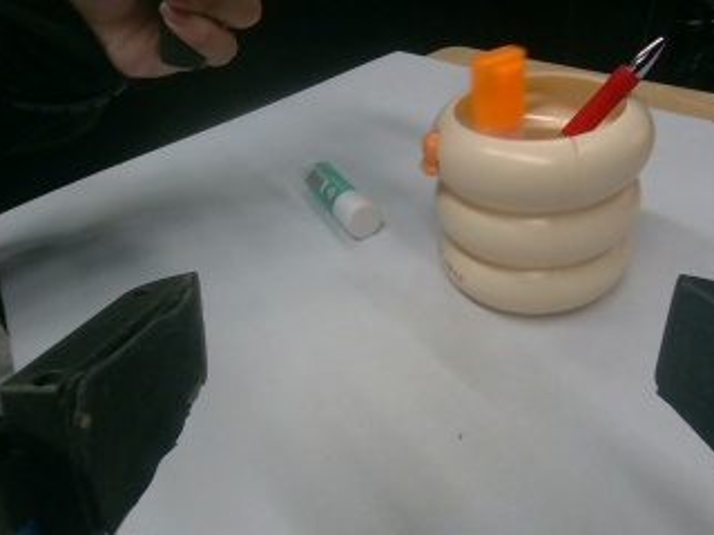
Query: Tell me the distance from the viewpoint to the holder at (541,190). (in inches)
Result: 7.7 inches
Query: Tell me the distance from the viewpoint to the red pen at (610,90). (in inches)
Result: 8.2 inches
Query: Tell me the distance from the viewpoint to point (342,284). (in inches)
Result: 11.9 inches
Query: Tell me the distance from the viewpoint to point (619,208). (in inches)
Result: 8.3 inches
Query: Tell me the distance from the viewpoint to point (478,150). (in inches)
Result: 8.0 inches
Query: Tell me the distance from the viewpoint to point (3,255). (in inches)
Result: 16.1 inches
